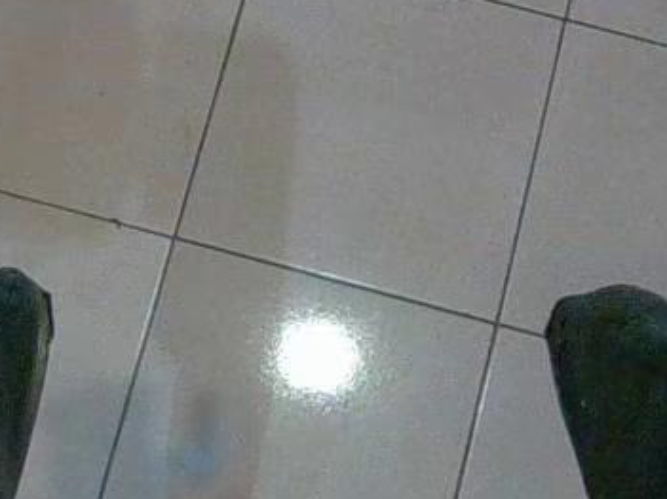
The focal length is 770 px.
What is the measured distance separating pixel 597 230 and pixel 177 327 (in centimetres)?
37.5

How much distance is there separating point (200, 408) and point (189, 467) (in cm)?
4.9

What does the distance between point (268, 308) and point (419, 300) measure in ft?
0.424

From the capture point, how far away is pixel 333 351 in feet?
2.162

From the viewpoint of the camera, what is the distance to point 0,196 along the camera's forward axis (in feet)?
2.125

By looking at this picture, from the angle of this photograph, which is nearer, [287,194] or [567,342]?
[567,342]

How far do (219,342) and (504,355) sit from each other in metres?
0.243

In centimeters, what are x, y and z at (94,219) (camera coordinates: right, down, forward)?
(-20.8, -2.6, 65.4)

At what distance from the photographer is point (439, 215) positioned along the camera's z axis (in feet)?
2.264

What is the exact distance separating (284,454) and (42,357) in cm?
56.0

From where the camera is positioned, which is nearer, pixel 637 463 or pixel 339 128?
pixel 637 463

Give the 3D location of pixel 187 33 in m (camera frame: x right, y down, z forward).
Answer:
(-0.132, -0.193, 0.690)

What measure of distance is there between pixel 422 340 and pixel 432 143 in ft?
0.572

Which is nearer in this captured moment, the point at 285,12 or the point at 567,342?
the point at 567,342

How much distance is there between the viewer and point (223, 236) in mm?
665

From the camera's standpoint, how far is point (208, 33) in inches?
27.26

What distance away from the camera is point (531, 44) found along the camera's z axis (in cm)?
72.7

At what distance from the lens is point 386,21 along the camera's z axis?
2.340 ft

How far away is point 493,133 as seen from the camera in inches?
27.91

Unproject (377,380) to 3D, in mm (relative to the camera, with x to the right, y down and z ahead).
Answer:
(36, 111, 658)

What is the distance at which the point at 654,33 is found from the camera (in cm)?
74.8
